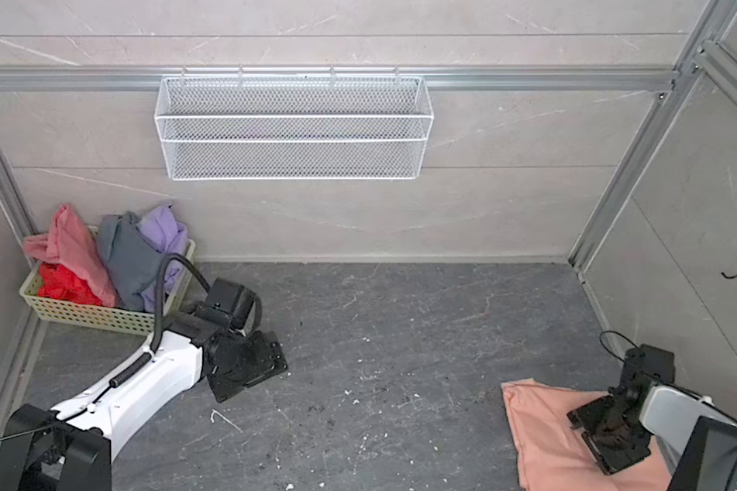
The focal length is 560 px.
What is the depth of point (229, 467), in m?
0.94
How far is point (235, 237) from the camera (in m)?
1.22
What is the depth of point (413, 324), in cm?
112.5
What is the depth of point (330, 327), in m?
1.12
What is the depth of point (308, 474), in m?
0.92
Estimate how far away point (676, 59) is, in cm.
92.6
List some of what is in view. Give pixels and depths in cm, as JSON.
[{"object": "pink t-shirt", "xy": [67, 243], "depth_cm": 106.7}, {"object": "green plastic laundry basket", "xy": [106, 317], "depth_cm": 106.5}, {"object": "red t-shirt", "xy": [54, 281], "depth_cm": 101.1}]
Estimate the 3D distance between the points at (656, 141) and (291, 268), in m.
0.71
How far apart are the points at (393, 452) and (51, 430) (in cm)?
60.5
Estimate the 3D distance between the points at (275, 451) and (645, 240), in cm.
78.2
